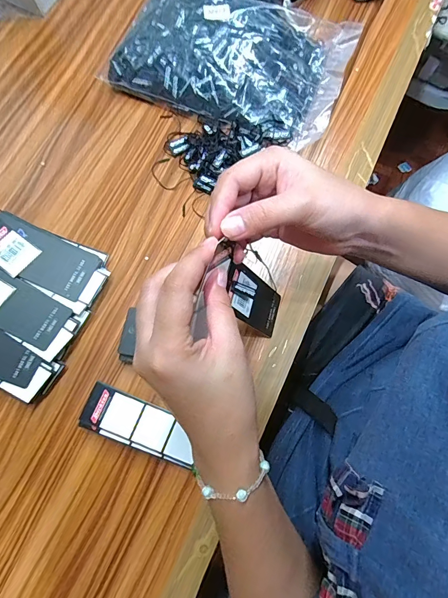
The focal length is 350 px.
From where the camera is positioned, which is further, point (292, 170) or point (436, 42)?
point (436, 42)

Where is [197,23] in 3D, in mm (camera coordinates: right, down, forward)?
(-27, -324, 430)

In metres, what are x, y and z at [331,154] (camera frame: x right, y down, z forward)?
(0.140, -0.181, 0.438)

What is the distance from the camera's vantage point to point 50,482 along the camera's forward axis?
1.173 feet

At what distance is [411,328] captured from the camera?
1.403 ft

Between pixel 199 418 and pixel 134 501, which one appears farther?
pixel 134 501

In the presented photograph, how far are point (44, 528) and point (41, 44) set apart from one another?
0.612m

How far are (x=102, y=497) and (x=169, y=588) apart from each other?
0.343 ft

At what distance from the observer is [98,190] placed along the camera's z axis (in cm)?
44.3

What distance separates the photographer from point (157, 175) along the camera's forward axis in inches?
17.44

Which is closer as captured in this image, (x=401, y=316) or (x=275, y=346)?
(x=275, y=346)

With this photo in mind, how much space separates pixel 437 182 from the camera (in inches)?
34.55

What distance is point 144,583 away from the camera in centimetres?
32.6

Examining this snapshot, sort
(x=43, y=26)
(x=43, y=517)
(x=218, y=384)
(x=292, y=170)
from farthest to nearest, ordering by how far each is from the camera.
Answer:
(x=43, y=26), (x=43, y=517), (x=292, y=170), (x=218, y=384)

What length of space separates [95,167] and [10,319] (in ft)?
0.681

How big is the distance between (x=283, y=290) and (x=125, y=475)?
0.251 m

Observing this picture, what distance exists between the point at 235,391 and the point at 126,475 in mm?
220

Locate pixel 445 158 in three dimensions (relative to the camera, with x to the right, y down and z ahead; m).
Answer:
(0.612, -0.379, 0.906)

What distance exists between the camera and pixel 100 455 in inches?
14.25

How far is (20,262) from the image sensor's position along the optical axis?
37.6 cm

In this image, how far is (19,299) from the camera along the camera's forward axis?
37.1cm

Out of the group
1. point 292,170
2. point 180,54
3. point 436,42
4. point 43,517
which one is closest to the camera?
point 292,170

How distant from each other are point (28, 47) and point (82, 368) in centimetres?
45.7
